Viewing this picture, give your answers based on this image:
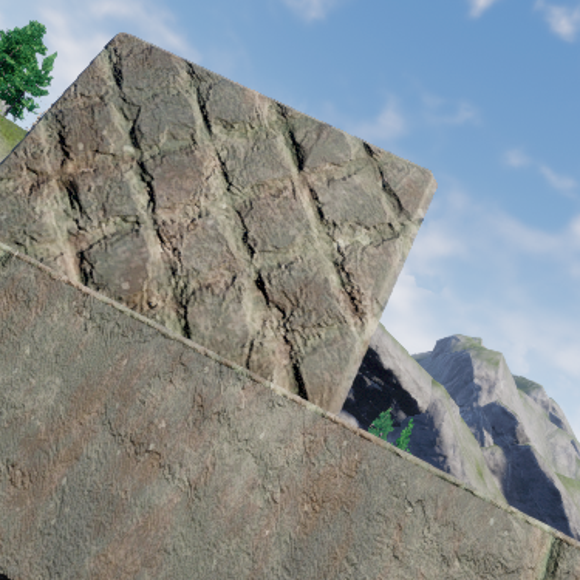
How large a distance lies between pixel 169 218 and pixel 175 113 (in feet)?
1.37

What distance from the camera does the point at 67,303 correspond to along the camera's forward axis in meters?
1.13

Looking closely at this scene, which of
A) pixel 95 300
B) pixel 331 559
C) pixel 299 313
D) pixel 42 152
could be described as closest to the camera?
pixel 331 559

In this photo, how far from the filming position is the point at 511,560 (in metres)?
1.03

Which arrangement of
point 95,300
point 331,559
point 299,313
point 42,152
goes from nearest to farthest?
point 331,559
point 95,300
point 299,313
point 42,152

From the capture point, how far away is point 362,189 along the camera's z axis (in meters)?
1.69

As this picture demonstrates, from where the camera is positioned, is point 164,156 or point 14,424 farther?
point 164,156

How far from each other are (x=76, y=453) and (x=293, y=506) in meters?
0.45

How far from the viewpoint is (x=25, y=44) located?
151ft

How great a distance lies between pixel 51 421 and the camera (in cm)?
105

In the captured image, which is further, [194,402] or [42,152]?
[42,152]

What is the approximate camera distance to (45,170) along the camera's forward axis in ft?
5.34

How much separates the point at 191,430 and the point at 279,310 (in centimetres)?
55

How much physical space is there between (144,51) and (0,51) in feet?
182

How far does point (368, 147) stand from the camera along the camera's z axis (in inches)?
68.5

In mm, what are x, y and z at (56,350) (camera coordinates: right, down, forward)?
(-506, 124, 1099)

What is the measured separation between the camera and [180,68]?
1.79m

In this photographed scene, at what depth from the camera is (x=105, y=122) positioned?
1700 millimetres

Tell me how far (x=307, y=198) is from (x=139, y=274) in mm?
595

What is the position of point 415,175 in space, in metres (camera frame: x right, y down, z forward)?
(0.44, -0.41, 1.72)

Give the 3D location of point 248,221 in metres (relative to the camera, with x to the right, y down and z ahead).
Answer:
(-0.14, -0.23, 1.62)

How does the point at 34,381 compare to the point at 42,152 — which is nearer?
the point at 34,381

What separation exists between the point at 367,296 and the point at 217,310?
470 mm
